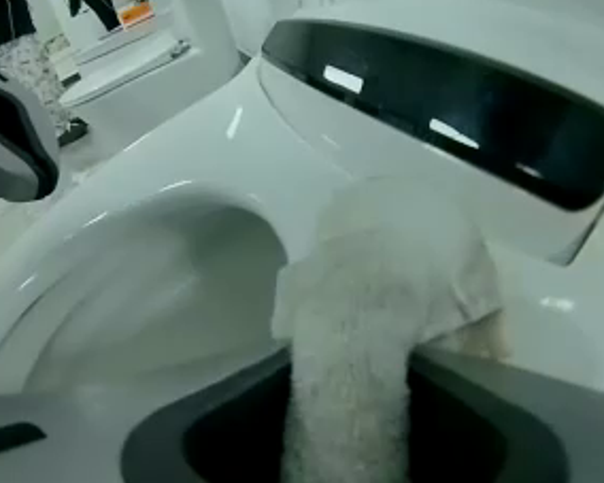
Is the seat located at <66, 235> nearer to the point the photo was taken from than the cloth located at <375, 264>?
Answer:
no
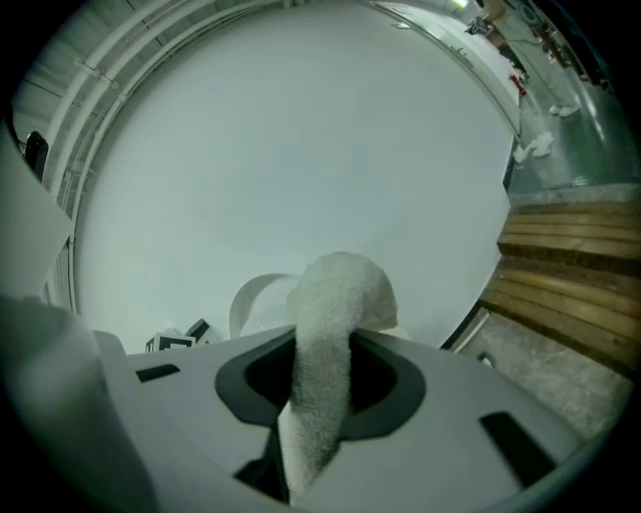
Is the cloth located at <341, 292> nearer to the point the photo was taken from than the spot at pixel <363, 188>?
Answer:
yes
